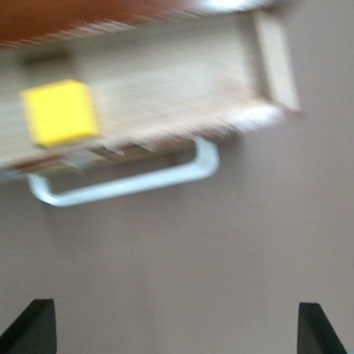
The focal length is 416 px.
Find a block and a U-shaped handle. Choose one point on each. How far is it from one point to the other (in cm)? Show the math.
Block: at (61, 112), depth ≈ 36.8 cm
U-shaped handle: at (131, 184), depth ≈ 39.6 cm
Gap in the image plane ≈ 8.7 cm
Depth gap = 39.6 − 36.8 = 2.8 cm
Distance = √(gap in the image plane² + depth gap²) = √(8.7² + 2.8²) = 9.1 cm
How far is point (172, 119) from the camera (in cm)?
41.9
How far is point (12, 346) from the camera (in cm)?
11.8
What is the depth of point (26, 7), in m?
0.323
